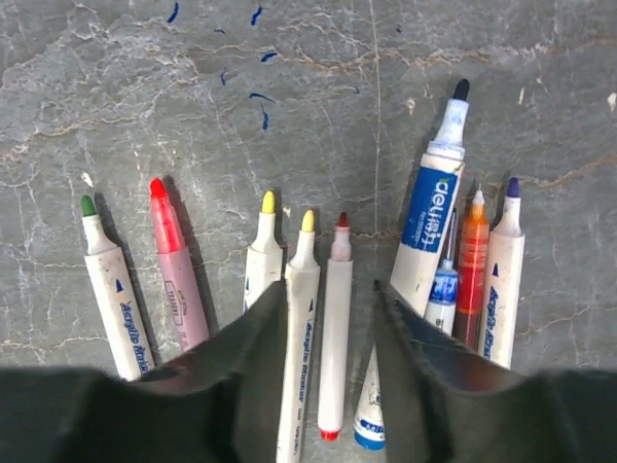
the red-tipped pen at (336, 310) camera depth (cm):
16
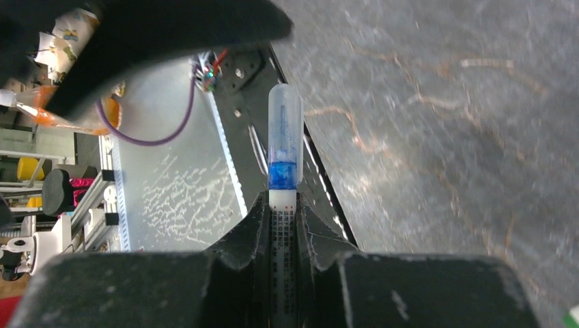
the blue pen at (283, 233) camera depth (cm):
9
